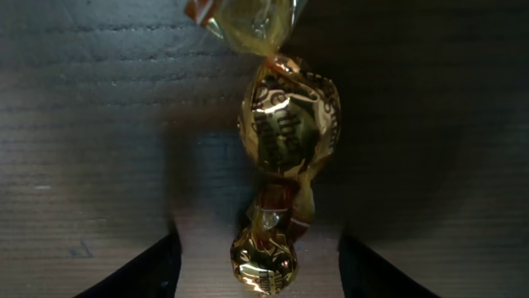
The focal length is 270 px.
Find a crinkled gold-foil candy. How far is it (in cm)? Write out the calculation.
Position in the image: (289, 118)
Endpoints: (275, 176), (305, 64)
Size in pixels = sqrt((305 - 275)^2 + (176 - 64)^2) = 116 px
Physical size: about 2.5 cm
Depth = focal length * physical size / size in pixels = 270 * 2.5 / 116 = 5.8 cm
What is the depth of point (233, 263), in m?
0.083
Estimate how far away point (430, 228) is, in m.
0.095
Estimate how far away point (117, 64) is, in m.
0.062
